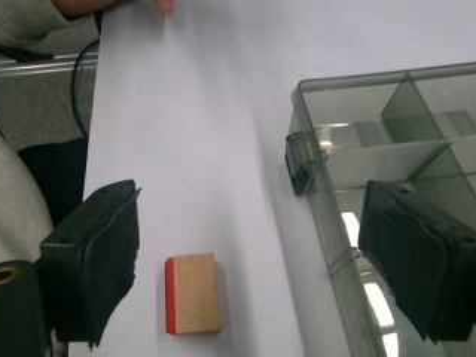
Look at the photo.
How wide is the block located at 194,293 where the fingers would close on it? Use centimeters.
About 2.5 cm.

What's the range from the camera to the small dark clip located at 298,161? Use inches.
About 6.6 in.

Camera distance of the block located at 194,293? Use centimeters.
About 15.1 cm.

